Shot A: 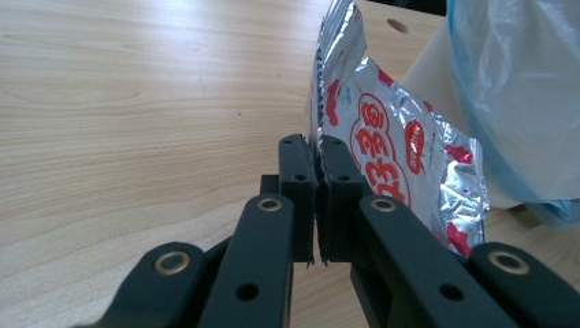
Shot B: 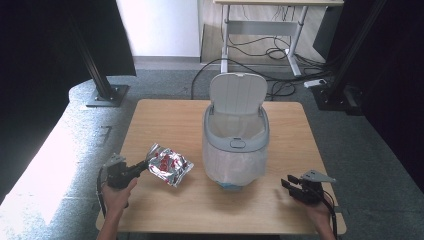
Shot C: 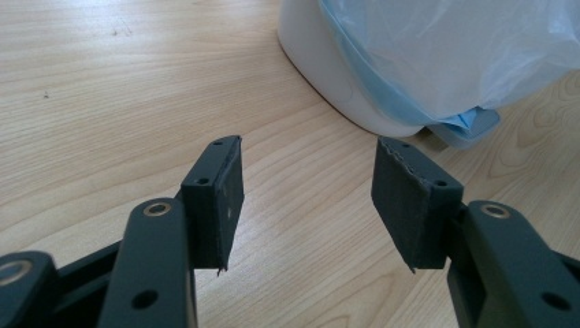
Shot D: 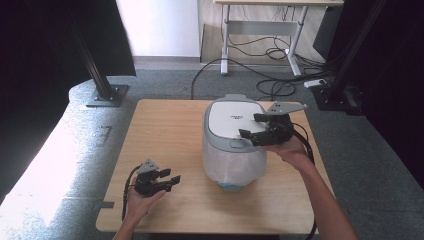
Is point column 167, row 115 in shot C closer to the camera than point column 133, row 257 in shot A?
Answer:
no
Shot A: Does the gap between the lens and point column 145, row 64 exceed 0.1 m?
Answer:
yes
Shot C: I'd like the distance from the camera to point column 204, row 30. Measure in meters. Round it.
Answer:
0.27 m
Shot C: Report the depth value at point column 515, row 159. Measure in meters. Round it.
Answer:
0.27 m
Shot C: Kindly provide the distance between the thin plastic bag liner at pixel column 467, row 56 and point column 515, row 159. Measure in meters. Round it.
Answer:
0.18 m
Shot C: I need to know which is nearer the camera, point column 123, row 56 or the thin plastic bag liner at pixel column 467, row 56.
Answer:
the thin plastic bag liner at pixel column 467, row 56
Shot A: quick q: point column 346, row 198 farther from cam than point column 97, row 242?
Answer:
no
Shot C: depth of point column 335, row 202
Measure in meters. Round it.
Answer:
0.20 m
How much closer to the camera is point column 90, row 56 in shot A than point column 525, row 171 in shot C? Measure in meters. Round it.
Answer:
0.04 m
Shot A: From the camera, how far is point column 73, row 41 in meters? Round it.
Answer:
0.23 m
